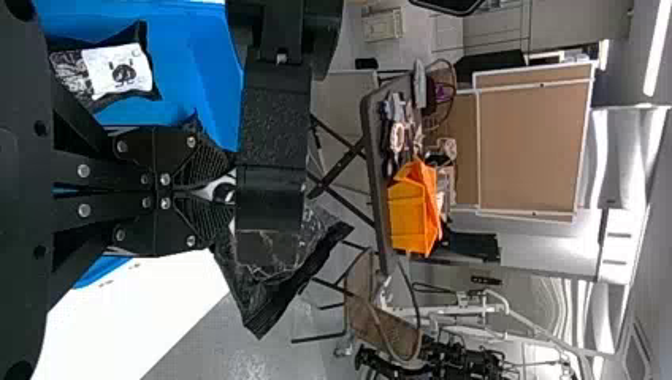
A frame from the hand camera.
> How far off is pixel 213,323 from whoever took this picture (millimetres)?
Around 1610 mm
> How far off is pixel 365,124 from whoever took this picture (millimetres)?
Around 1187 mm
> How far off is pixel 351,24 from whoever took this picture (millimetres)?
Around 2845 mm
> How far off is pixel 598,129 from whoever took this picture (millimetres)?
Around 3659 mm
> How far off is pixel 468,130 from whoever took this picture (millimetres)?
Around 3272 mm
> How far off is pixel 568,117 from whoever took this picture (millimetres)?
Around 2951 mm
